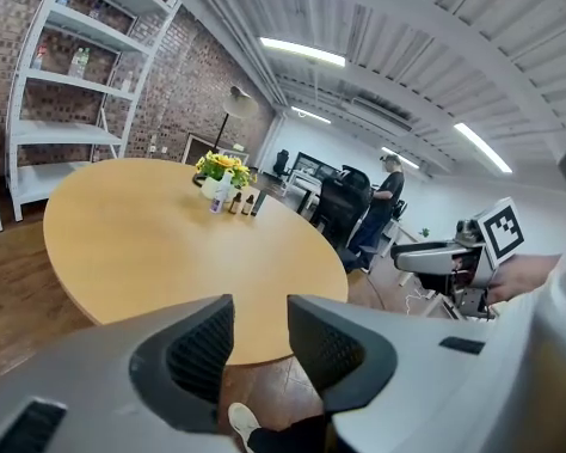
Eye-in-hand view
the spot at (130, 121) observed depth = 1.10 metres
distance camera to the spot at (133, 176) = 0.49 metres
farther target (the spot at (164, 51), the spot at (327, 138)) = The spot at (327, 138)
the spot at (258, 299) z-depth = 0.35 metres
the spot at (411, 164) camera depth = 4.75 metres
the spot at (416, 218) range from camera = 5.11 metres
